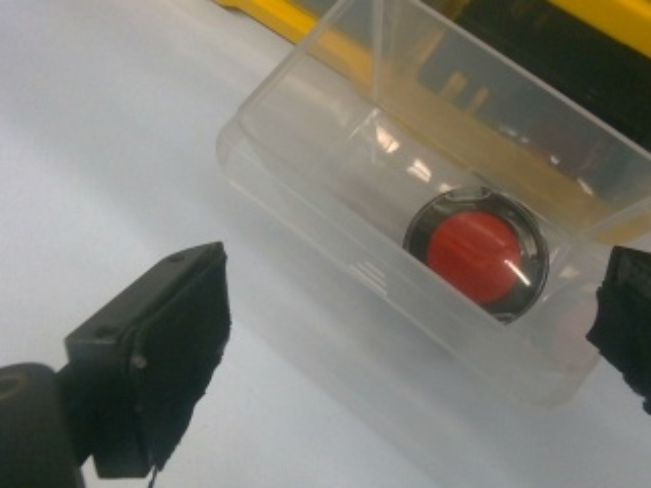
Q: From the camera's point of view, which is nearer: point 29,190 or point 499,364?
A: Point 499,364
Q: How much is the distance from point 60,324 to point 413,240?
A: Around 6.8 inches
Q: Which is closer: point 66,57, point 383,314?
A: Point 383,314
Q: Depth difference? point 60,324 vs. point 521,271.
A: Around 1.8 inches
